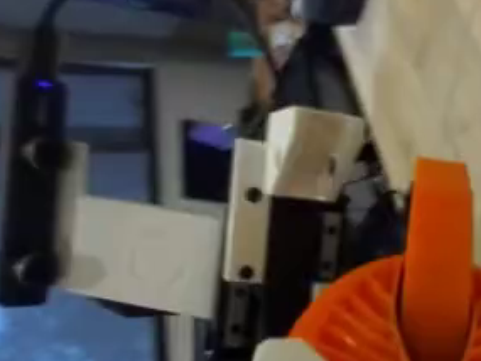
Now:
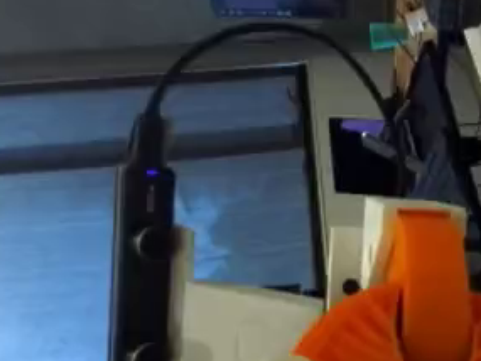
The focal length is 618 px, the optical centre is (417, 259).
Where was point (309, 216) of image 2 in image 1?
hidden
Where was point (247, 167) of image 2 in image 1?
hidden
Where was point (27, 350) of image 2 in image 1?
out of view
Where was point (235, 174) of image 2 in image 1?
hidden
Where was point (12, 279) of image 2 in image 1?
out of view
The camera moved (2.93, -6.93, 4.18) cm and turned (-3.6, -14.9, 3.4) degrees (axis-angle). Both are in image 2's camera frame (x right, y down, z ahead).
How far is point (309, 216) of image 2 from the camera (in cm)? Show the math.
Same point in image 1: hidden, so can't triangulate
Depth: about 231.1 cm
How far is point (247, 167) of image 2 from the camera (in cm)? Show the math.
Same point in image 1: hidden, so can't triangulate
Depth: about 239.7 cm
